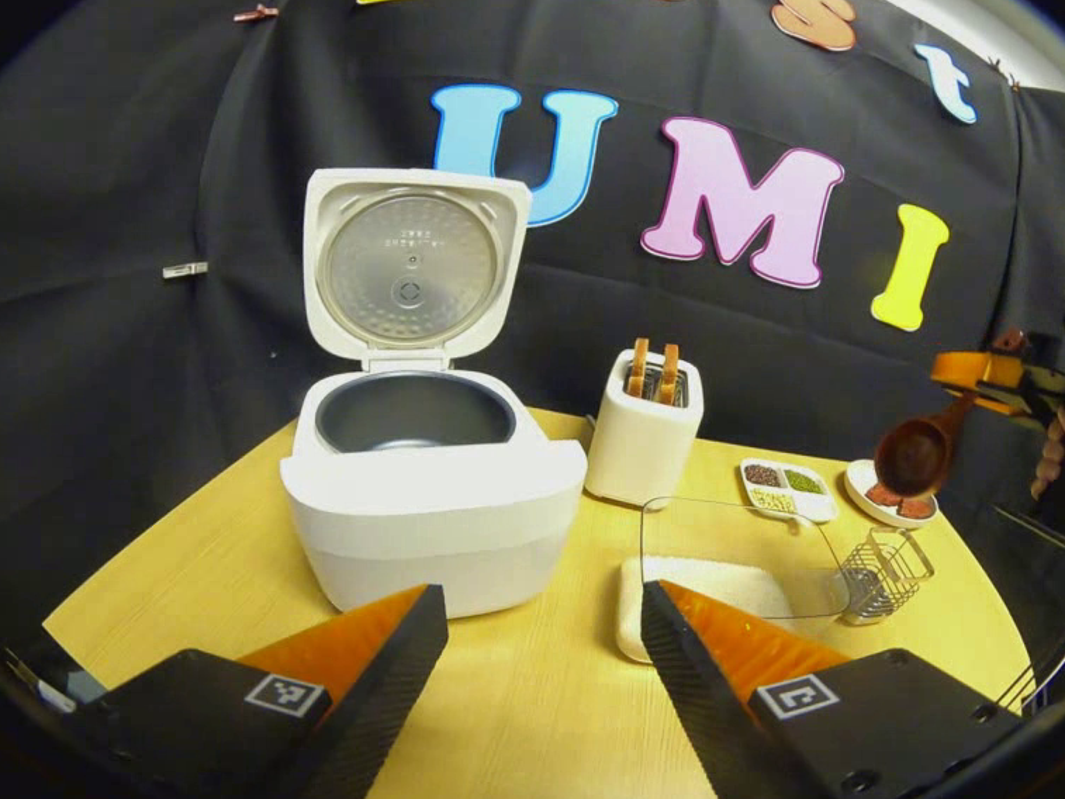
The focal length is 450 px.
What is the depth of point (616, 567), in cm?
46.3
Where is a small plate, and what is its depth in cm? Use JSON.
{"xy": [857, 487], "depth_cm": 61.4}
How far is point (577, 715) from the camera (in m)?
0.280
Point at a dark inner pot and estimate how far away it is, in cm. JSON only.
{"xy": [414, 412], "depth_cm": 53.2}
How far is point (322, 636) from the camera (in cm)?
10.1
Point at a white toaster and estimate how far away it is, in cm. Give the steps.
Pixel: (643, 431)
Endpoints: (598, 410), (694, 438)
Span in the image = √((694 − 598)² + (438 − 410)²) = 100 px
Real span ≈ 12.3 cm
Distance = focal length × real span / span in the image = 450 × 12.3 / 100 = 55.4 cm
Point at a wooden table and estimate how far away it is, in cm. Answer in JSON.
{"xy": [538, 729], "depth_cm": 26.3}
